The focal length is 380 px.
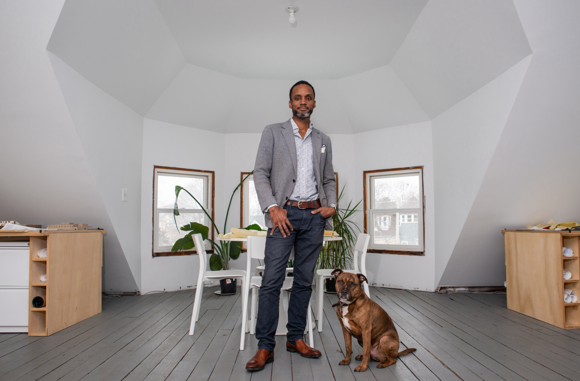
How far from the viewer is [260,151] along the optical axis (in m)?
2.29

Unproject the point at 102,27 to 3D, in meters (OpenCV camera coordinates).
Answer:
(-1.46, -1.26, 2.97)

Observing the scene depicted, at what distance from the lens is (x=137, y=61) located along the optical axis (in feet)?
11.9

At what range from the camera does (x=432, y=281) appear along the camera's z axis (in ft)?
15.0

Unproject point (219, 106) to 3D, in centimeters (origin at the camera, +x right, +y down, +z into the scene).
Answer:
(-92, -108, 493)

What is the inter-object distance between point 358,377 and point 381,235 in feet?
10.4

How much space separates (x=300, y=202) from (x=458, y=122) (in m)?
2.50

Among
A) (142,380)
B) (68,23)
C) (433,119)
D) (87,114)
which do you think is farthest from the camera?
(433,119)

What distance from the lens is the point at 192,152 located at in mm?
4934

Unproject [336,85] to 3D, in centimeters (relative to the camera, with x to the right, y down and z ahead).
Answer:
(60, -135, 488)

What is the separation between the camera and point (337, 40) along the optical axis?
3857mm

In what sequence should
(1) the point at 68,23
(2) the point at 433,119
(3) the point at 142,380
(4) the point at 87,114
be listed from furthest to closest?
(2) the point at 433,119, (4) the point at 87,114, (1) the point at 68,23, (3) the point at 142,380

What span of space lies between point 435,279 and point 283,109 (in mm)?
2849

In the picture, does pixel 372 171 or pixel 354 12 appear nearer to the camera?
pixel 354 12

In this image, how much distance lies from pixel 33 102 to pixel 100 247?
1377mm

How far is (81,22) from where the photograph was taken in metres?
2.77

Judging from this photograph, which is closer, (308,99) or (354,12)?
(308,99)

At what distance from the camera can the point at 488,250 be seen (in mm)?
4227

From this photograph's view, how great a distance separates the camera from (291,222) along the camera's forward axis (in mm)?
2201

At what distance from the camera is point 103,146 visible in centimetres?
362

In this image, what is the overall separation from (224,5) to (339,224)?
2.63 m

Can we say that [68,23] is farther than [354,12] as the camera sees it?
No

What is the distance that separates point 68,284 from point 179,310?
39.0 inches
